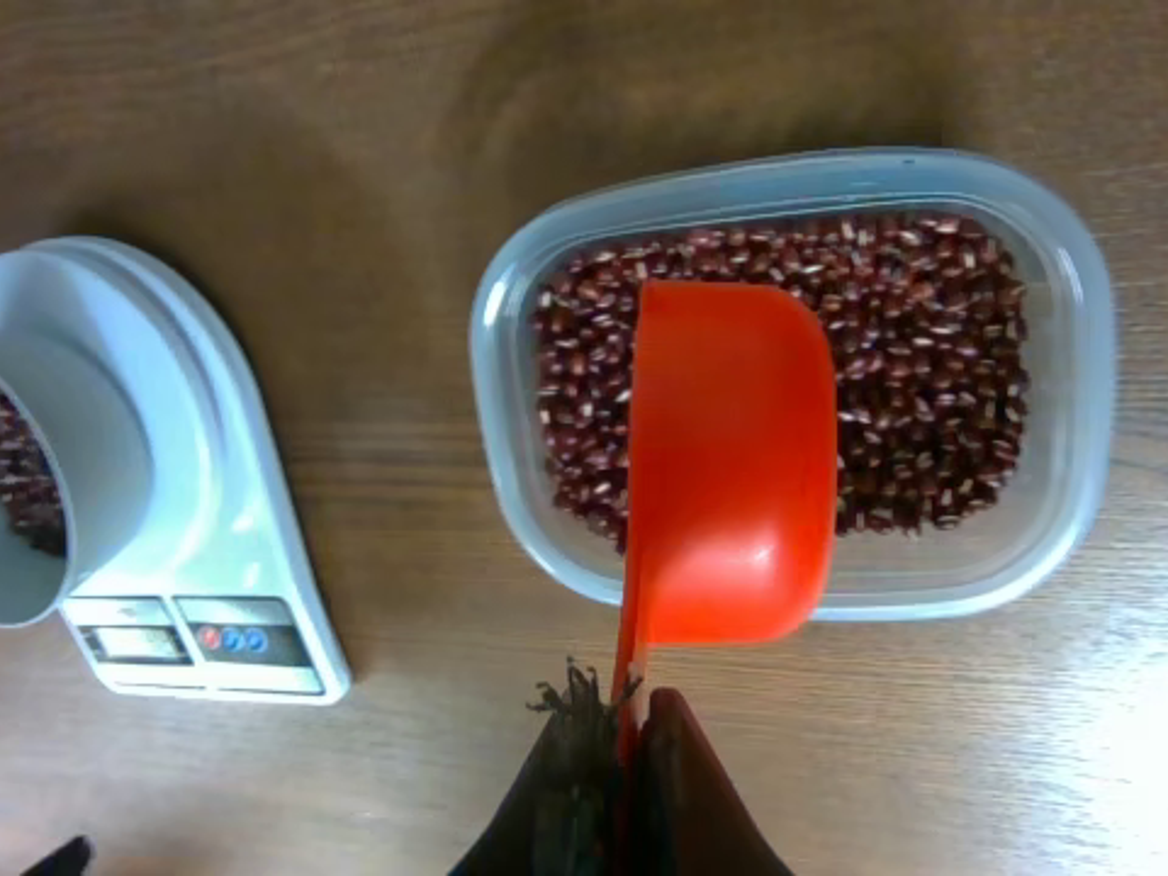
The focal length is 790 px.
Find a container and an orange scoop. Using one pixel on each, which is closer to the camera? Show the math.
Container: at (952, 573), depth ≈ 20.9 cm
Orange scoop: at (731, 478), depth ≈ 9.7 cm
Compare the depths: 9.7 < 20.9
Closer: orange scoop
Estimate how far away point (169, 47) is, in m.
0.307
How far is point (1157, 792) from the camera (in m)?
0.280
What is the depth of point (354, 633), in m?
0.370
